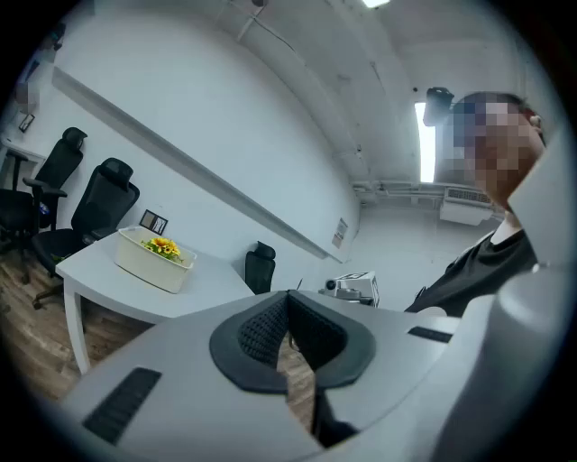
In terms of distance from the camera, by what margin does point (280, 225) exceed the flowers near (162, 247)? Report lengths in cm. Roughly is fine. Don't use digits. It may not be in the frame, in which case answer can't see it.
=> one hundred twenty-one centimetres
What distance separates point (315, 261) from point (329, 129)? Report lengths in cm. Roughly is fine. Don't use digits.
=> two hundred eight centimetres
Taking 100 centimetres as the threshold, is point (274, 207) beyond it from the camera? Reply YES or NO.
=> YES
